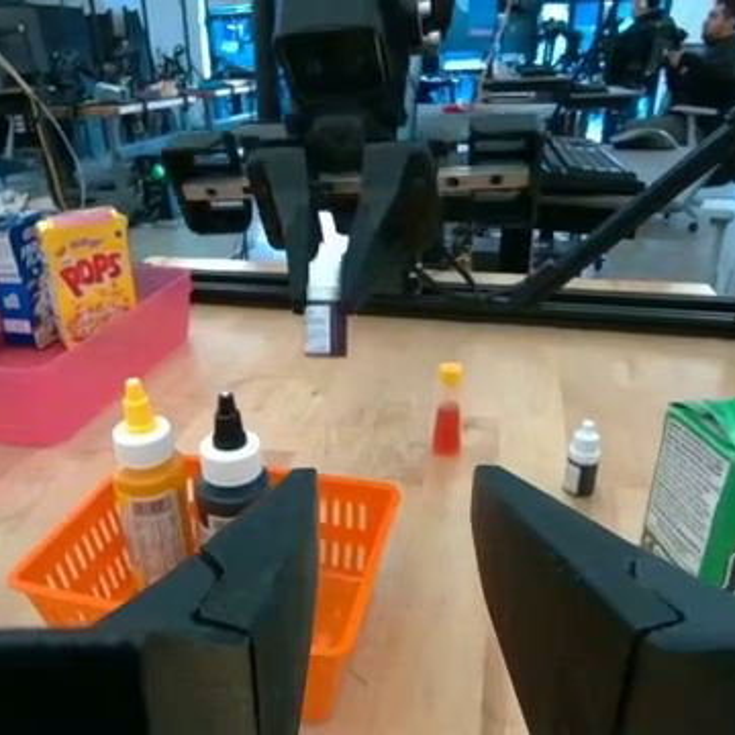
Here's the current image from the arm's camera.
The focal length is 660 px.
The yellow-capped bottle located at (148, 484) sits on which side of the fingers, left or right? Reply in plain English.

The yellow-capped bottle located at (148, 484)? left.

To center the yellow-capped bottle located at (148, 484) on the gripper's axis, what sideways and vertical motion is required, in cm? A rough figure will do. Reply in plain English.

It's 10 cm left and 10 cm down in the gripper's frame.

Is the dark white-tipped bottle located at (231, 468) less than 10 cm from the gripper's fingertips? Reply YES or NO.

NO.

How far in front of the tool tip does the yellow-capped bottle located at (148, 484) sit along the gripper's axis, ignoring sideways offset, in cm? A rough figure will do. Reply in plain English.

About 18 cm, forward only.

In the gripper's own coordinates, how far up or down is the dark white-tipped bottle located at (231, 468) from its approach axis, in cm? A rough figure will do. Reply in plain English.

It's 8 cm down.

